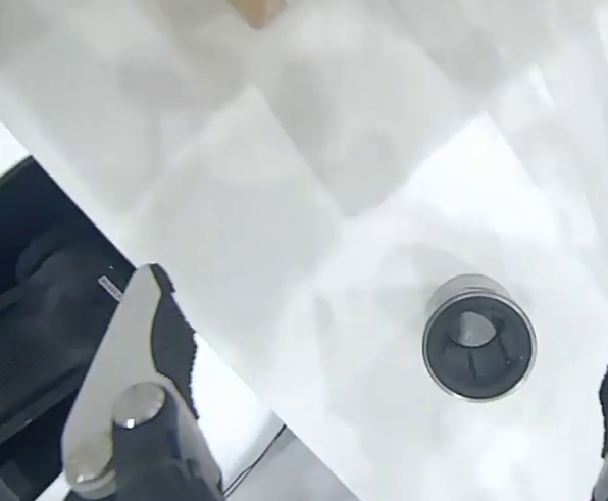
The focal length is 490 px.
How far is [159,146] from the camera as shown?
0.33m

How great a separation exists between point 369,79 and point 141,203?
0.16 meters

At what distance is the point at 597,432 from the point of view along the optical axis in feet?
0.84

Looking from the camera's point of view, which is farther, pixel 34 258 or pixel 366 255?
pixel 34 258

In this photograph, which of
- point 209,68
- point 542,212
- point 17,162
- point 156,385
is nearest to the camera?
point 156,385

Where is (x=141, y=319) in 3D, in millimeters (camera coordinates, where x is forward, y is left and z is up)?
(109, 33, -14)

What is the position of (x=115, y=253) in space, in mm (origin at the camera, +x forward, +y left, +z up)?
(727, 253, -5)

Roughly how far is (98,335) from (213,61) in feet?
1.64

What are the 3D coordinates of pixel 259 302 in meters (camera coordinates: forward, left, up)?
(0.315, 0.029, -0.033)

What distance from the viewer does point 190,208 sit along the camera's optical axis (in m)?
0.32

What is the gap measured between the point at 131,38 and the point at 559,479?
0.38 metres

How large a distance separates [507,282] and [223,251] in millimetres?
174

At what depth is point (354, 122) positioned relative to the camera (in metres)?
0.29

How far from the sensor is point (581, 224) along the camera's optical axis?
0.830ft

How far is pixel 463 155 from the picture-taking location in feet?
0.90

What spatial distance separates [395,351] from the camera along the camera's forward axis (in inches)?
11.50

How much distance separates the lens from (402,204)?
286mm

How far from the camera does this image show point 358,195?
294 mm

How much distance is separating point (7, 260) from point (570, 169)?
2.368 feet

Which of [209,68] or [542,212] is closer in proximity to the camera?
[542,212]

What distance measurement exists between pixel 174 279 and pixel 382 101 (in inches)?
6.65

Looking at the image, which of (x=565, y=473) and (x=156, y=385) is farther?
(x=565, y=473)

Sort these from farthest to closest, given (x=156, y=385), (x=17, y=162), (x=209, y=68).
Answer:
(x=17, y=162)
(x=209, y=68)
(x=156, y=385)
